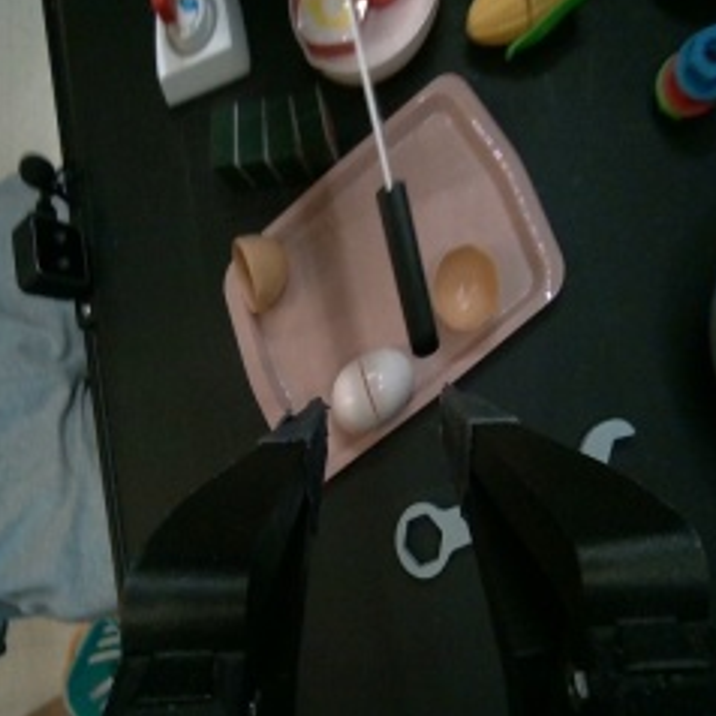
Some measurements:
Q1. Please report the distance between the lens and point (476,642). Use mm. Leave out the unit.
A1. 301

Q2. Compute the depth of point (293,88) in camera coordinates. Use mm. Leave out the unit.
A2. 395

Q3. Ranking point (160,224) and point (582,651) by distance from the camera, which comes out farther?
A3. point (160,224)

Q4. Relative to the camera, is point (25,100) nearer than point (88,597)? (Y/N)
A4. N.

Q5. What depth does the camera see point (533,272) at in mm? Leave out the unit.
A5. 322

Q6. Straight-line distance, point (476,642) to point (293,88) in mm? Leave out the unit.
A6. 346

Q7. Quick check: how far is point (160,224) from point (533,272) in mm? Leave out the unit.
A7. 310

